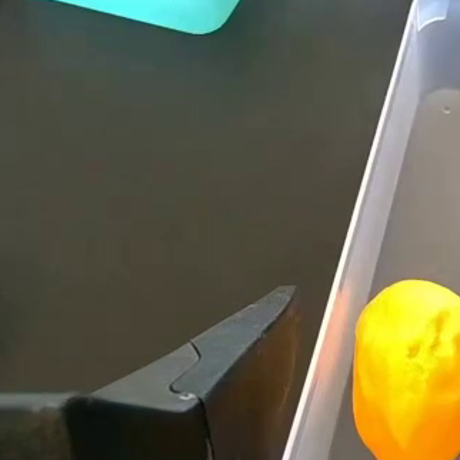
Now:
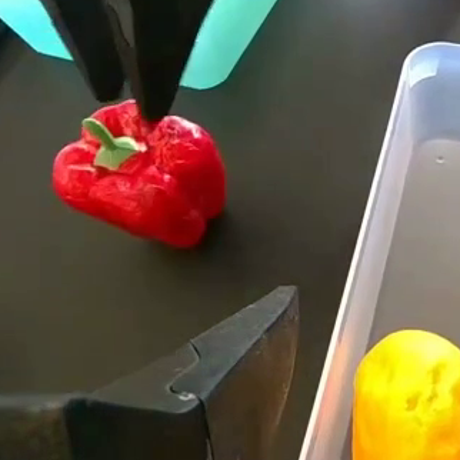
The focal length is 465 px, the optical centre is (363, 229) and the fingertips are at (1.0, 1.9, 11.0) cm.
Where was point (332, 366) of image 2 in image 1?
[332, 314]
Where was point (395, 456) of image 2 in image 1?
[395, 402]
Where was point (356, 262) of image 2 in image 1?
[357, 217]
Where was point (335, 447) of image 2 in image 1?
[335, 392]
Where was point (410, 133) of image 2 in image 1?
[416, 82]
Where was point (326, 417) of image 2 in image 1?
[327, 363]
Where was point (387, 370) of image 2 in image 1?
[390, 320]
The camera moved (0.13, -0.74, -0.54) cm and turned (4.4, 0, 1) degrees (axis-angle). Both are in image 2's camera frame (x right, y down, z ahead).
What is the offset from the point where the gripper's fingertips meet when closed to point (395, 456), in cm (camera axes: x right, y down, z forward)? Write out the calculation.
Same point in image 1: (395, 402)
Lens distortion: small
With the camera's turn undone = (395, 402) rotated by (-4.4, 0, -1) degrees = (399, 443)
Parallax in y = 443 − 456 = -13 px
Pixels from centre = 443 − 229 = 214 px
Depth = (focal length × move down − pixels from centre × move ahead) / parallax = (465 × (-0.74) − 214 × (-0.54)) / (-13) = (-344.1 − (-115.56)) / (-13) = -228.54 / (-13) = 17.6 cm
Right of the camera = (x − centre x) × depth / focal length = (395 − 363) × 17.6 / 465 = 1.2 cm
Down from the camera = (y − centre y) × depth / focal length = (456 − 229) × 17.6 / 465 = 8.6 cm
From the fingertips = (right, down, depth) − fingertips = (1.2, 8.6, 17.6) − (1.0, 1.9, 11.0) = (0.2, 6.7, 6.6) cm
Between the fingers? no
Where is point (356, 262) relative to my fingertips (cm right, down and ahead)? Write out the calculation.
Same point in image 1: (357, 217)
Lens distortion: small
With the camera's turn undone = (357, 217) rotated by (-4.4, 0, -1) degrees = (357, 253)
Parallax in y = 253 − 262 = -9 px, too small to triangulate
Depth ≈ 18.9 cm
Right of the camera = (x − centre x) × depth / focal length = (356 − 363) × 18.9 / 465 = -0.3 cm
Down from the camera = (y − centre y) × depth / focal length = (262 − 229) × 18.9 / 465 = 1.3 cm
From the fingertips = (right, down, depth) − fingertips = (-0.3, 1.3, 18.9) − (1.0, 1.9, 11.0) = (-1.3, -0.6, 7.9) cm
Between the fingers? no
